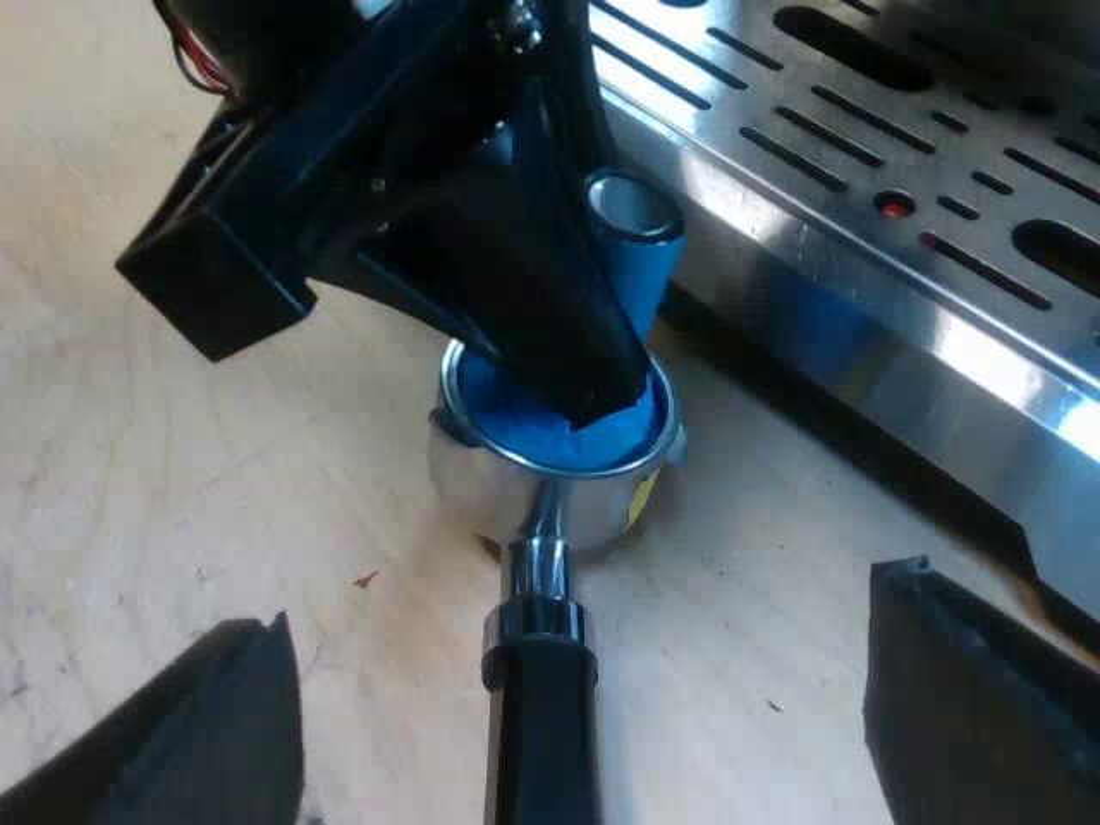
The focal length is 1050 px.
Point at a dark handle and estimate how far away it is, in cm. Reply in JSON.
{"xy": [543, 777], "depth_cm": 20.8}
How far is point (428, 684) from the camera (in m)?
0.25
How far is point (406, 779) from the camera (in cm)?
23.4
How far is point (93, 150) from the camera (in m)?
0.38
